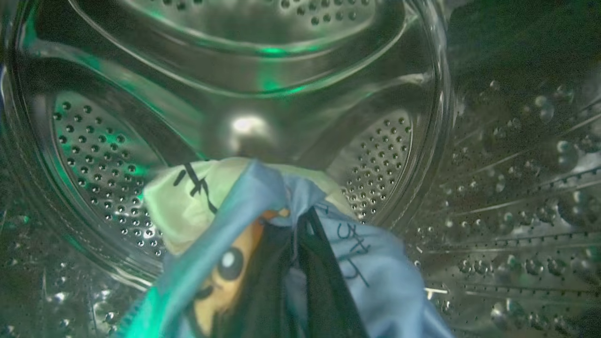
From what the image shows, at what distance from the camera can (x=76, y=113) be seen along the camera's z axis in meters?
0.235

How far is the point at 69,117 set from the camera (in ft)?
0.762

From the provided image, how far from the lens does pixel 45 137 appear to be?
22.4 cm

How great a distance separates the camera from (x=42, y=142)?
22.2cm

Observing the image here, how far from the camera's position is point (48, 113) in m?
0.220
